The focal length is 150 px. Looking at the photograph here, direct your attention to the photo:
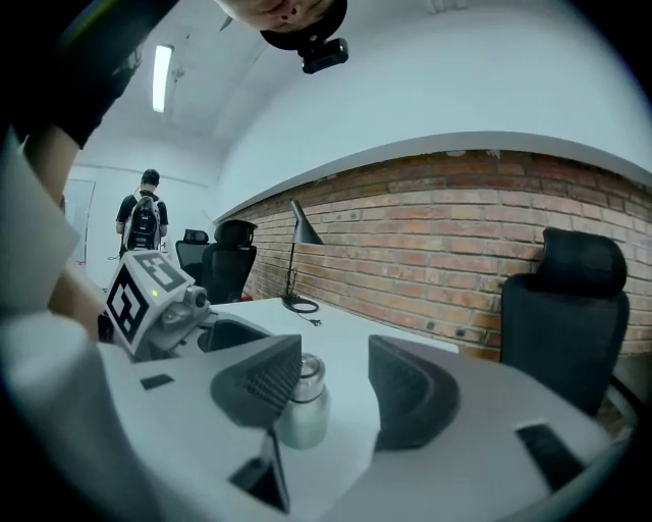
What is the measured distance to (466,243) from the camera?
410 mm

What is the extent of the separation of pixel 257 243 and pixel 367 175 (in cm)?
111.0

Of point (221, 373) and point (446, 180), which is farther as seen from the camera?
point (446, 180)

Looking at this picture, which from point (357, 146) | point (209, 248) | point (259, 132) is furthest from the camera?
point (259, 132)

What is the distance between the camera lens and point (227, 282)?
2.765 feet

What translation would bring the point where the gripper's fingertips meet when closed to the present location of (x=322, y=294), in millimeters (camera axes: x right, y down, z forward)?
(-39, 125, 679)

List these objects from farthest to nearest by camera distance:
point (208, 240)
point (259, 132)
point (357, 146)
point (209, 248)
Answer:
point (208, 240) > point (259, 132) > point (209, 248) > point (357, 146)

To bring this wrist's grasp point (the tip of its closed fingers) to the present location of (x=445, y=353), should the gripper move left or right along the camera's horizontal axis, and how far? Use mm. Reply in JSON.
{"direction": "right", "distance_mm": 72}

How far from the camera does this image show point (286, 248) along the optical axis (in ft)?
3.331

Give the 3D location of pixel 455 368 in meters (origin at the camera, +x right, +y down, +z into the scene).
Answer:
(0.060, 0.052, 0.052)

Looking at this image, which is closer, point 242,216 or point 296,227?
point 296,227

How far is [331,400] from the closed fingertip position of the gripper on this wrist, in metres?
0.231

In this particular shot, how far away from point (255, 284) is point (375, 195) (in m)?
1.236

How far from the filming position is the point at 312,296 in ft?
2.728

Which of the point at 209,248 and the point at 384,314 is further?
the point at 209,248

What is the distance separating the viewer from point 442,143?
1.215ft

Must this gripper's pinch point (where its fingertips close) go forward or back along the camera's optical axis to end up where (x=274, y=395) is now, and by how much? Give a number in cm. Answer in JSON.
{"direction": "back", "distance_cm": 4.1}

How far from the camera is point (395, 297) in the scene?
555 mm

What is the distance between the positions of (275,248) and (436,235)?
1.014m

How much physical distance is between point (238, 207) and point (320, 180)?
3.937ft

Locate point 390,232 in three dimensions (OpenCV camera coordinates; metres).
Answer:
(0.235, -0.107, 0.581)

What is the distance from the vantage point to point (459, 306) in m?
0.412

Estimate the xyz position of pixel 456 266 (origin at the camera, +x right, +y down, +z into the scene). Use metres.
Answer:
(0.417, 0.022, 0.427)

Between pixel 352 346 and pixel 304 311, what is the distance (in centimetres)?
26.3

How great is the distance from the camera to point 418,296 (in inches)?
19.85

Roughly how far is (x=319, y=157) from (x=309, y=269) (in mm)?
590

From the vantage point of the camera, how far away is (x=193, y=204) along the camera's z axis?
2.310 m
